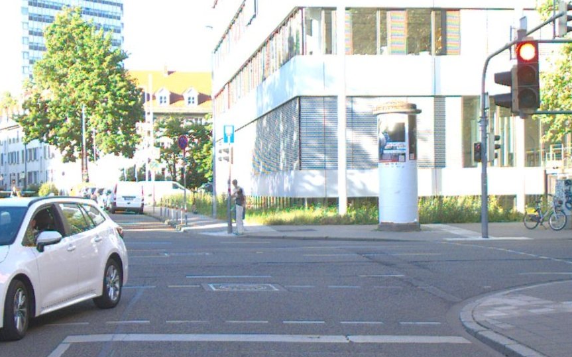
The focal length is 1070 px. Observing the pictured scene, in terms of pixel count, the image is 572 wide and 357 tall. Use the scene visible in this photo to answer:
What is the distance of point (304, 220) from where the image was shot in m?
40.8

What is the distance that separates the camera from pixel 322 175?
47150 mm

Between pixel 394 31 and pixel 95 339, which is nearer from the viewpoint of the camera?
pixel 95 339

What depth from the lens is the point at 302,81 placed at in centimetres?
4706

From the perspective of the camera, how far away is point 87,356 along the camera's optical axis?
992 cm

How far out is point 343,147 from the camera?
4335 centimetres

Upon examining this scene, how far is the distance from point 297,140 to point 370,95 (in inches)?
146

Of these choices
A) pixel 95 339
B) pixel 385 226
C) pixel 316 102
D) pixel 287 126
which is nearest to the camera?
pixel 95 339

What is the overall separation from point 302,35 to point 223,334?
3683 centimetres

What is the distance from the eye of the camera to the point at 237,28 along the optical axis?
74358mm

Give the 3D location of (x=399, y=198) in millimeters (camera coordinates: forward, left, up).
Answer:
(36291, -3838, -647)

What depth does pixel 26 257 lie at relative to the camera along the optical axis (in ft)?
38.2

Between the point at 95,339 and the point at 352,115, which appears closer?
the point at 95,339

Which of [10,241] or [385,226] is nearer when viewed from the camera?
[10,241]

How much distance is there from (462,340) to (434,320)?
4.80 ft

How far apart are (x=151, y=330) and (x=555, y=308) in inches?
202

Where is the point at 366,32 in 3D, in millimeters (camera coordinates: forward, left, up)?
(52556, -3972, 6824)

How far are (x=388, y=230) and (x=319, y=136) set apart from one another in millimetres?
12091

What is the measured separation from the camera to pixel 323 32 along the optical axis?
47.6 meters

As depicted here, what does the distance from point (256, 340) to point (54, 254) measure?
2.73 m

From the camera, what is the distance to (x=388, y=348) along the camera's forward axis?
35.3 feet

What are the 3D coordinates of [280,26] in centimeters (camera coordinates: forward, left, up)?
(5273, 25, 715)

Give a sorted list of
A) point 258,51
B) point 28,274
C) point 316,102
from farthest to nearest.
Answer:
1. point 258,51
2. point 316,102
3. point 28,274
